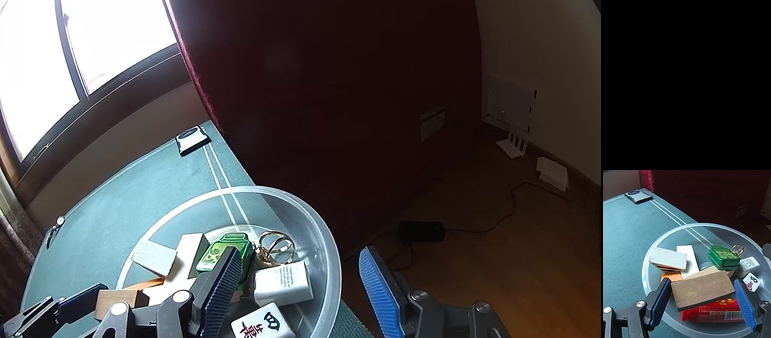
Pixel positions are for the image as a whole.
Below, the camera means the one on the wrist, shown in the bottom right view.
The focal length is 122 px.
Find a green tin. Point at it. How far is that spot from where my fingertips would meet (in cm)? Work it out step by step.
Where the fingertips would meet: pixel (701, 279), depth ~ 13.1 cm
Green tin: pixel (723, 256), depth ~ 19.3 cm
Forward = object depth - fingertip depth = 19.3 - 13.1 = 6.2 cm
Right of the fingertips ~ 3.5 cm
Down from the fingertips ~ -2.1 cm
Distance = sqrt(forward**2 + right**2 + down**2) = sqrt(6.2**2 + 3.5**2 + (-2.1)**2) = 7.4 cm
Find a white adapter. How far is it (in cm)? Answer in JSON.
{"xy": [749, 265], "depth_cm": 21.1}
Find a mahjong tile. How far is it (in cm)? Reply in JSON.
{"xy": [751, 282], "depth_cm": 18.9}
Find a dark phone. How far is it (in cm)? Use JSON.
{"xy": [639, 197], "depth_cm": 40.4}
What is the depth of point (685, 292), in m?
0.107
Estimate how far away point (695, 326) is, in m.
0.144
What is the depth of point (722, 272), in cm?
12.4
